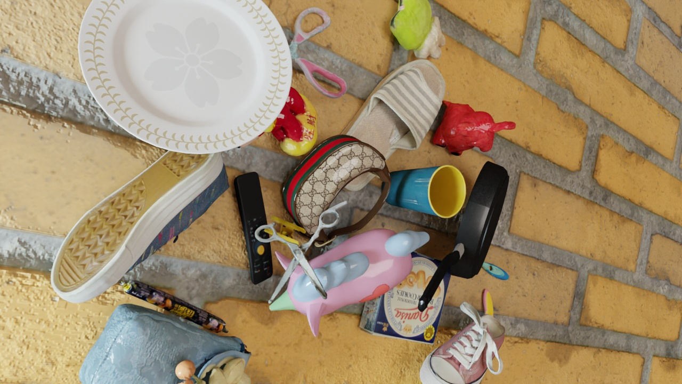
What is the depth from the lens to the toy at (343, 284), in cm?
67.8
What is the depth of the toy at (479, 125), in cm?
83.0
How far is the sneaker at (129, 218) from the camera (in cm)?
57.5
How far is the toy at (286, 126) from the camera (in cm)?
66.0
